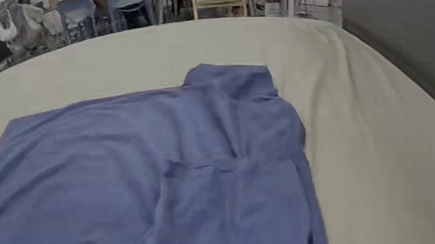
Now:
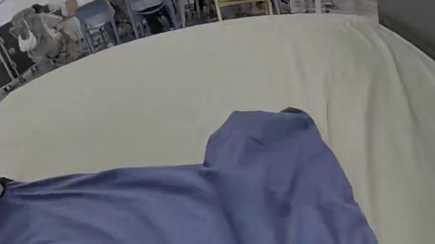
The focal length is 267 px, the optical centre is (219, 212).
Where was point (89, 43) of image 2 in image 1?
[67, 37]
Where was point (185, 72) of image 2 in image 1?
[164, 57]
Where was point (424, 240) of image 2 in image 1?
[354, 166]
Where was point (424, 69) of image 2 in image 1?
[372, 62]
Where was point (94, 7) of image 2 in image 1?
[76, 2]
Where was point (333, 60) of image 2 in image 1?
[292, 52]
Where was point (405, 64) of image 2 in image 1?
[355, 57]
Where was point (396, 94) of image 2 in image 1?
[342, 77]
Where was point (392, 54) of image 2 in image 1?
[345, 50]
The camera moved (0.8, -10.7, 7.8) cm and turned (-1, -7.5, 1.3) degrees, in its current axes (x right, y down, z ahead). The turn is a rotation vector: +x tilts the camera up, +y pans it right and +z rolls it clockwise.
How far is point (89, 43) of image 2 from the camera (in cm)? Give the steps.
Match in image 1: (67, 37)
Lens distortion: too large to triangulate
Depth by eye ≈ 291.3 cm
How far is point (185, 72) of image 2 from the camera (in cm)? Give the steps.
Match in image 1: (164, 57)
Lens distortion: too large to triangulate
Depth by eye ≈ 60.5 cm
